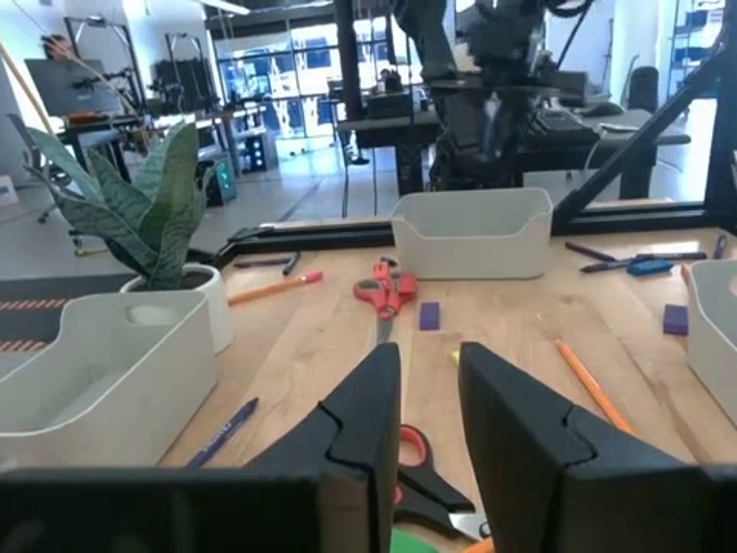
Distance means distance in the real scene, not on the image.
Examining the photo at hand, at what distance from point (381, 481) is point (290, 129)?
4658 millimetres

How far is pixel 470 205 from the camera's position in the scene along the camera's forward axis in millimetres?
661

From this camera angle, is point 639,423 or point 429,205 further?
point 429,205

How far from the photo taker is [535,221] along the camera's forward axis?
54.2 centimetres

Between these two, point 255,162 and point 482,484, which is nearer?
point 482,484

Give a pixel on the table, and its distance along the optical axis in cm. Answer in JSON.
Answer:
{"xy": [504, 329], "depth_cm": 47.8}

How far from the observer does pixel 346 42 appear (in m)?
1.201

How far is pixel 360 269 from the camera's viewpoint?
67.8 centimetres

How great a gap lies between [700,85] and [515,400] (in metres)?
0.740

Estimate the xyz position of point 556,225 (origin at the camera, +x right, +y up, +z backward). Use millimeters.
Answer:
(276, 76, -721)

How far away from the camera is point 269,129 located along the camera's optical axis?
4478mm

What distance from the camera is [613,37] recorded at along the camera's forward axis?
12.050ft

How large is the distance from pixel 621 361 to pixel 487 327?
12.5cm

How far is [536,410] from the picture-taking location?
0.072 metres

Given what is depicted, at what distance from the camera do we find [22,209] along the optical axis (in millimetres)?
5086

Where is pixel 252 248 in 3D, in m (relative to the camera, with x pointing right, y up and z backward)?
(-0.183, 0.045, -0.795)

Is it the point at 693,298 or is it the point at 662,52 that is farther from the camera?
the point at 662,52

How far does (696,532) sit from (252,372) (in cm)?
44.9
